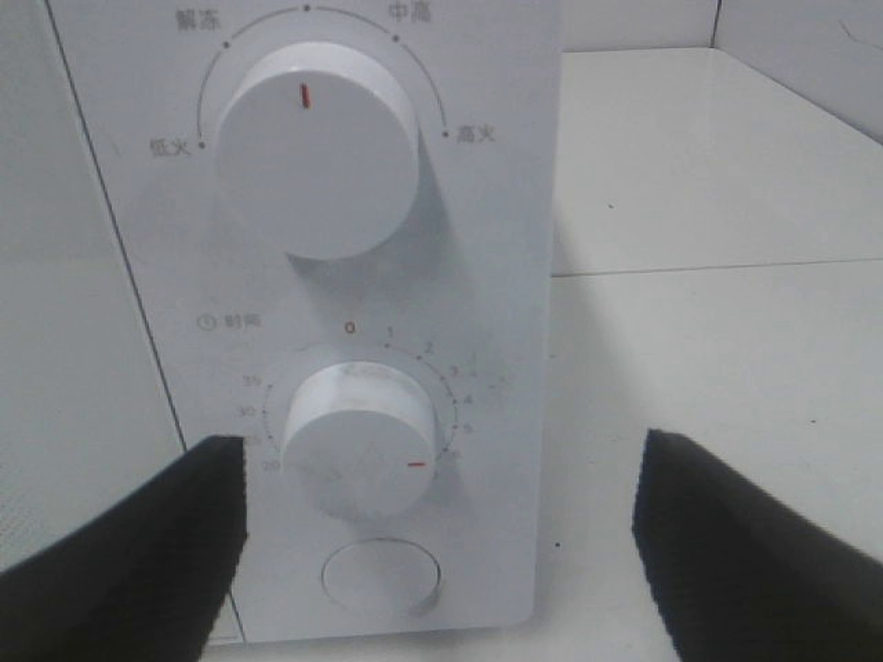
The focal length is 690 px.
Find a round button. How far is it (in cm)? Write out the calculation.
Location: (378, 578)
Opposite edges: (322, 577), (439, 577)
Span in pixels = 439 − 322 = 117 px
Physical span ≈ 3.5 cm
Distance from the camera = focal length × physical span / span in pixels = 690 × 3.5 / 117 = 20.6 cm
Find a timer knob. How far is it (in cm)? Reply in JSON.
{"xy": [360, 428], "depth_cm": 15.7}
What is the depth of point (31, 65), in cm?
13.0
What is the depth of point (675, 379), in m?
0.36
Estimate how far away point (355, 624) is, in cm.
22.1
